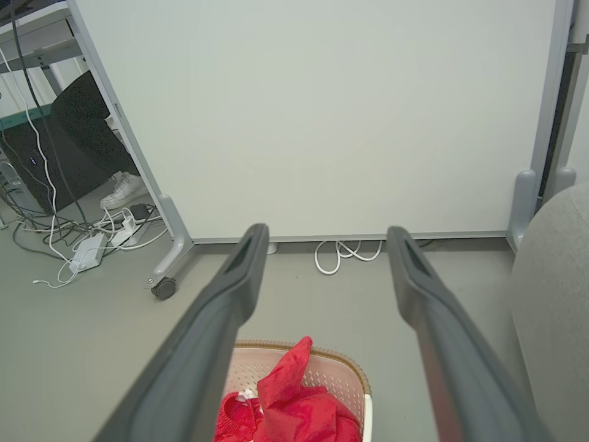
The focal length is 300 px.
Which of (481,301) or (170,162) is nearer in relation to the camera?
(481,301)

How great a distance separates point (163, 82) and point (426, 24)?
0.59 meters

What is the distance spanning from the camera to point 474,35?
504 millimetres

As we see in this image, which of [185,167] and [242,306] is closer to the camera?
[242,306]

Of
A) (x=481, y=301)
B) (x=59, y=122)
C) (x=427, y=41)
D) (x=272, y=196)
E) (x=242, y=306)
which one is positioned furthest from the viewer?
(x=59, y=122)

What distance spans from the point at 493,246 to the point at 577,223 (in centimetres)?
49.5

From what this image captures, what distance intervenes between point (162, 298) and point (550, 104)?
1.05m

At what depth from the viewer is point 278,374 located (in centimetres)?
39.5

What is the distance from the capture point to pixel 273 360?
0.50 meters

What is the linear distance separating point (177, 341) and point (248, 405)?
0.55m

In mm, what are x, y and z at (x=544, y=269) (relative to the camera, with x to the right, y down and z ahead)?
(317, 63, 343)

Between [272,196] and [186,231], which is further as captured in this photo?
[186,231]

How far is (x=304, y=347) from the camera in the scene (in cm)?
44.0

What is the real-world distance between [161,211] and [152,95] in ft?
1.12

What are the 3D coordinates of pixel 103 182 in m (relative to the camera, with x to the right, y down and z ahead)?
(-1.166, -0.236, 1.963)

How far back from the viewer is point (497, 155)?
0.60 meters

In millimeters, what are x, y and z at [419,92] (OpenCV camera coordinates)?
(253, -262, 583)

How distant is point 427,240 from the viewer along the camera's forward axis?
0.83 metres

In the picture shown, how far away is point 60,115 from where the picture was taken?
1.38m

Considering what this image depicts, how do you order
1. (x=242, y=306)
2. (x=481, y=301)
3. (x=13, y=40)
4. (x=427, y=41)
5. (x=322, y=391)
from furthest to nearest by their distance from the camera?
(x=13, y=40) > (x=481, y=301) > (x=427, y=41) > (x=322, y=391) > (x=242, y=306)

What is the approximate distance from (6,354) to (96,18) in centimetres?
90.6

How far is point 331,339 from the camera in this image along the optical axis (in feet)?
2.15

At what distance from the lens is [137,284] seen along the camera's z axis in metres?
1.00
